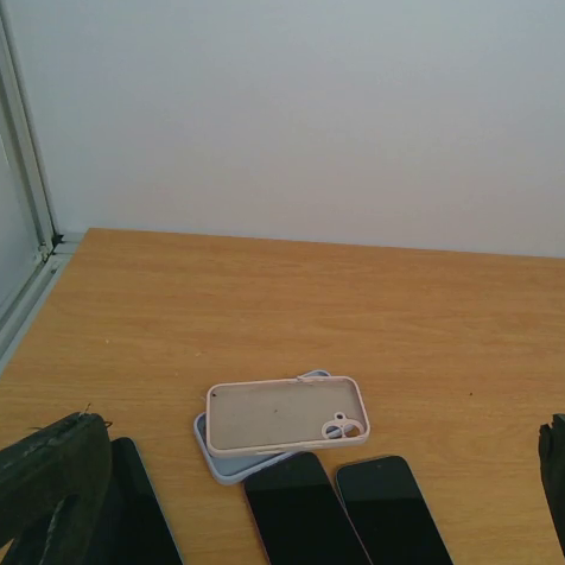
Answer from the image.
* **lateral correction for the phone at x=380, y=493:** Right
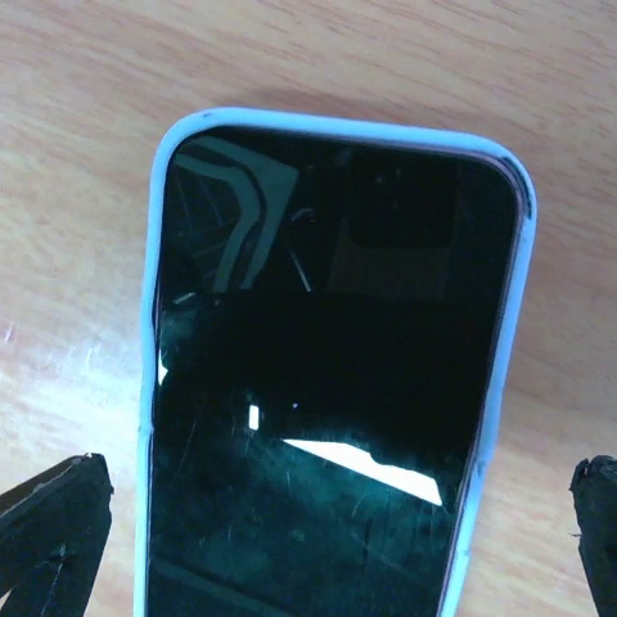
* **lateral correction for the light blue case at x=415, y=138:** Right
